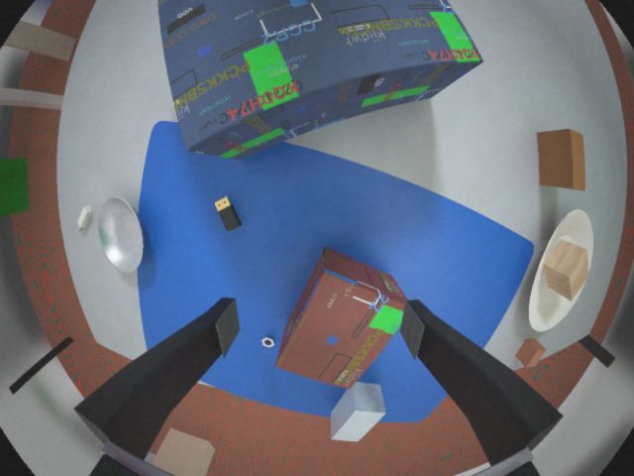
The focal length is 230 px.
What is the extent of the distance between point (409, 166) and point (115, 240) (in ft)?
1.129

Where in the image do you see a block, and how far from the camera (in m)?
(357, 412), 0.205 m

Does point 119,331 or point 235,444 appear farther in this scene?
point 235,444

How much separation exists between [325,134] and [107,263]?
1.087ft

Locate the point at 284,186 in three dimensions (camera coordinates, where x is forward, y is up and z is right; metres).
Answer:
(0.196, 0.045, -0.028)

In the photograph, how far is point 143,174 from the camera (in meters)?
0.196

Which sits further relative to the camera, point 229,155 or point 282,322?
point 282,322

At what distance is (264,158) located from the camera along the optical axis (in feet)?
0.624

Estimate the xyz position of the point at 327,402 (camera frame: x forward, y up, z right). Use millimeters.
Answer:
(264, -230, 15)

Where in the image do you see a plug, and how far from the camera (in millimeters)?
(228, 214), 197 millimeters

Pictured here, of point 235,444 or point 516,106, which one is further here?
point 235,444

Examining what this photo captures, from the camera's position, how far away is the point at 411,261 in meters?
0.208

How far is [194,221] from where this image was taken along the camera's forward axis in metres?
0.207

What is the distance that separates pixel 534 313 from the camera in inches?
8.05

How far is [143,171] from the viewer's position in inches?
7.68

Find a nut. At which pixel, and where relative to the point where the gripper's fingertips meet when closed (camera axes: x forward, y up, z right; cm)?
(267, 342), offset (10.2, -6.9, -5.7)

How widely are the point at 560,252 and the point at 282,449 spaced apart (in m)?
2.427

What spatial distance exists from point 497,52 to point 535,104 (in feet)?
0.260

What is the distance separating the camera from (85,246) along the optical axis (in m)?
0.224

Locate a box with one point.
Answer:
(341, 320)

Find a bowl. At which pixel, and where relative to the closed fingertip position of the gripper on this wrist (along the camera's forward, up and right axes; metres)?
[121,233], offset (0.076, 0.055, -0.243)

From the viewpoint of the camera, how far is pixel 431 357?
0.312 ft
